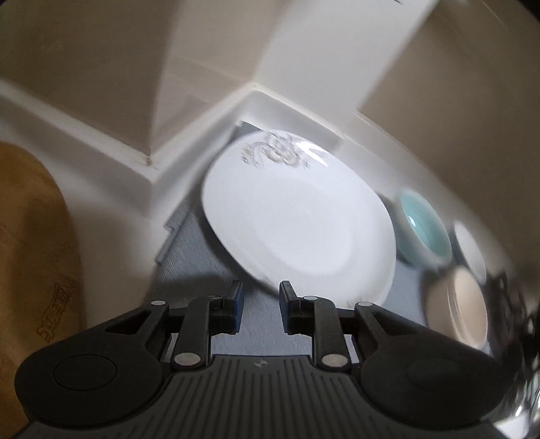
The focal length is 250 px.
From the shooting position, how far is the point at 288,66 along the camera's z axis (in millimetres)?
283

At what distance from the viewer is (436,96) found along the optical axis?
35.1cm

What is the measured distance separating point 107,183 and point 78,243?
5.2 centimetres

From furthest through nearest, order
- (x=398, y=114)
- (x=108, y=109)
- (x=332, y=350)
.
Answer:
(x=398, y=114) → (x=108, y=109) → (x=332, y=350)

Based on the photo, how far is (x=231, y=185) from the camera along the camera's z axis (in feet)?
0.726

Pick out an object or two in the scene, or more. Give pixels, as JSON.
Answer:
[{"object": "wooden board", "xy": [30, 253]}]

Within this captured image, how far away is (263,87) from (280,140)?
0.296ft

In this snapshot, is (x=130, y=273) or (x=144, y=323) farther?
(x=130, y=273)

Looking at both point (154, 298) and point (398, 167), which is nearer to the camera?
point (154, 298)

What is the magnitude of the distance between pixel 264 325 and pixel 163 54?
7.38 inches

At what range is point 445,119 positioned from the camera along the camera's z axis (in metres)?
0.375

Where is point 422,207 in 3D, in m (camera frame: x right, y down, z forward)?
(0.244, -0.026, 0.333)

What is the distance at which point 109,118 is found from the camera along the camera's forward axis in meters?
0.140

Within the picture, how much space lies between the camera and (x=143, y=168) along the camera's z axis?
157 mm

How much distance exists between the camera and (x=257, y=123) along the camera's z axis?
0.320 metres

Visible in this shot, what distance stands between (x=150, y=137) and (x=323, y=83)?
24.5cm

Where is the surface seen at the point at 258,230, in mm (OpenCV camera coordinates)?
(-4, 5, 211)

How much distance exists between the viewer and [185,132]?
19.2 centimetres
